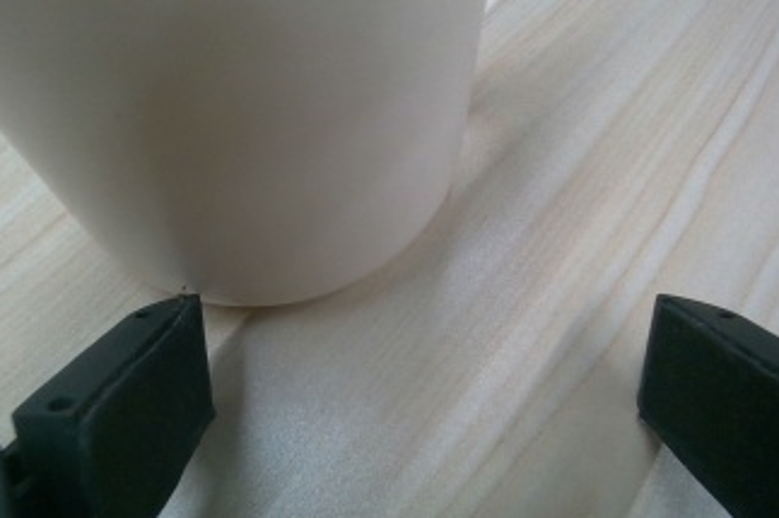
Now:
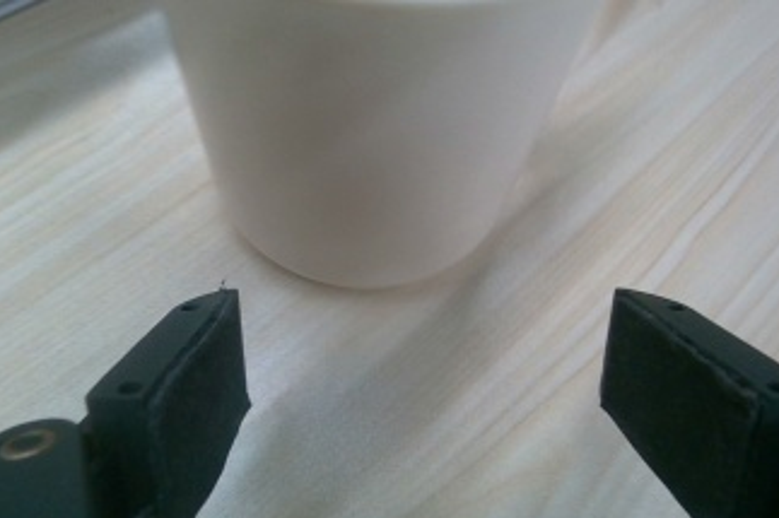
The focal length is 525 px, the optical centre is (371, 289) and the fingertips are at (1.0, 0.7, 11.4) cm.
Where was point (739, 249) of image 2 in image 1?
[771, 178]
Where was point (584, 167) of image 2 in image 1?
[558, 107]
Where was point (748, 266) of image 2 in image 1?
out of view
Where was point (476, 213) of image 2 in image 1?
[419, 187]
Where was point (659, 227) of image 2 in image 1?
[664, 166]
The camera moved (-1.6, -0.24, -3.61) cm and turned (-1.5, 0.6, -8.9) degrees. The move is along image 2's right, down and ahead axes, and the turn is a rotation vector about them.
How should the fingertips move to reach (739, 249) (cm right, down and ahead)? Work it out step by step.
Match in image 1: (771, 178)
Lens distortion: small
With the camera's turn undone = (771, 178) rotated by (1.5, -0.6, 8.9) degrees = (777, 227)
Parallax in x = 777 - 739 = 38 px
Pixels from centre = 777 - 371 = 406 px
Depth = (focal length · move right - pixels from centre · move ahead) / parallax = (525 · (-1.6) - 406 · (-3.61)) / 38 = (-840 - (-1465.66)) / 38 = 625.66 / 38 = 16.5 cm
Right of the camera = (x - centre x) · depth / focal length = (739 - 371) · 16.5 / 525 = 11.6 cm
Down from the camera = (y - centre y) · depth / focal length = (249 - 289) · 16.5 / 525 = -1.3 cm
Offset = (right, down, depth) - fingertips = (11.6, -1.3, 16.5) - (1.0, 0.7, 11.4) = (10.6, -2.0, 5.1) cm
Would the fingertips close on that exact spot? no
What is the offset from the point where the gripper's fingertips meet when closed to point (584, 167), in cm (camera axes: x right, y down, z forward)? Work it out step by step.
Match in image 1: (558, 107)
Lens distortion: small
With the camera's turn undone = (558, 107) rotated by (1.5, -0.6, 8.9) degrees = (580, 123)
Parallax in y = 123 - 167 = -44 px
Pixels from centre = 123 - 289 = -166 px
Depth = (focal length · move down - pixels from centre · move ahead) / parallax = (525 · (-0.24) - (-166) · (-3.61)) / (-44) = (-126 - 599.26) / (-44) = -725.26 / (-44) = 16.5 cm
Right of the camera = (x - centre x) · depth / focal length = (584 - 371) · 16.5 / 525 = 6.7 cm
Down from the camera = (y - centre y) · depth / focal length = (167 - 289) · 16.5 / 525 = -3.8 cm
Offset = (right, down, depth) - fingertips = (6.7, -3.8, 16.5) - (1.0, 0.7, 11.4) = (5.7, -4.5, 5.1) cm
Would the fingertips close on that exact spot? no
